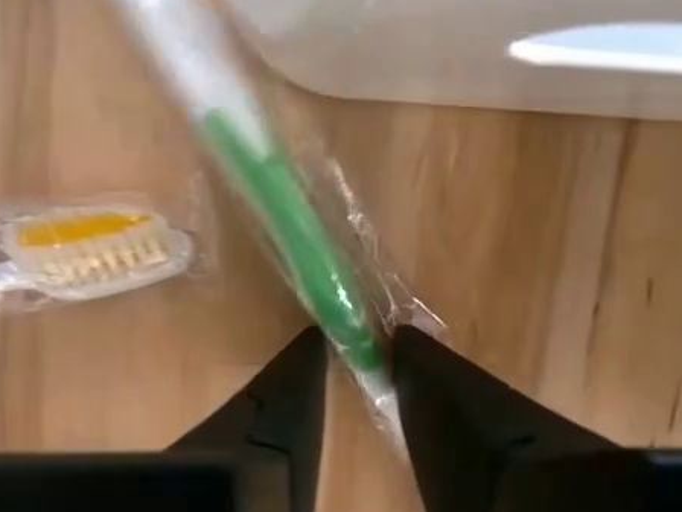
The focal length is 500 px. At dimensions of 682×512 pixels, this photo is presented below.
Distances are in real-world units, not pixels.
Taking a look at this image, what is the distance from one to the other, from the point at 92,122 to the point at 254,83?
30 mm

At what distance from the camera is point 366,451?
104 millimetres

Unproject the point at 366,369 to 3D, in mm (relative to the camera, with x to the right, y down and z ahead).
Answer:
(5, 23, 98)

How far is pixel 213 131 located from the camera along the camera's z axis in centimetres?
8.9

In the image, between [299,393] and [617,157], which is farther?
[617,157]

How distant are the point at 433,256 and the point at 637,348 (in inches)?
2.05

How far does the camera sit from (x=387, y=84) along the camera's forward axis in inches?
3.59

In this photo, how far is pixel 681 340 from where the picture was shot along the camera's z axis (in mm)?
112

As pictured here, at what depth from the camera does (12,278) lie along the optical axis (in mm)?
89

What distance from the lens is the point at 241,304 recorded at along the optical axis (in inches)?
3.77

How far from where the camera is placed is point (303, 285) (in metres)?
0.093

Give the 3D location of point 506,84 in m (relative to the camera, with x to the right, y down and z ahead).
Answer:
(0.031, -0.032, 0.093)

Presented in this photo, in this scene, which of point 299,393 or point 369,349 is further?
point 369,349

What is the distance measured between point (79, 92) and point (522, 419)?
89 mm

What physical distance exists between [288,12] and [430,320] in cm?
6.4

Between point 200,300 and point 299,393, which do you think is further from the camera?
point 200,300

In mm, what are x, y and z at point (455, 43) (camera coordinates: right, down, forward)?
(21, -38, 89)

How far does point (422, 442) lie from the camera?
0.286 ft

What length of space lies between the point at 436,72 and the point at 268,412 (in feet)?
0.218

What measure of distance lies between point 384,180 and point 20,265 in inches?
2.77

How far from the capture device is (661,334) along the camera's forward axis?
0.362 ft
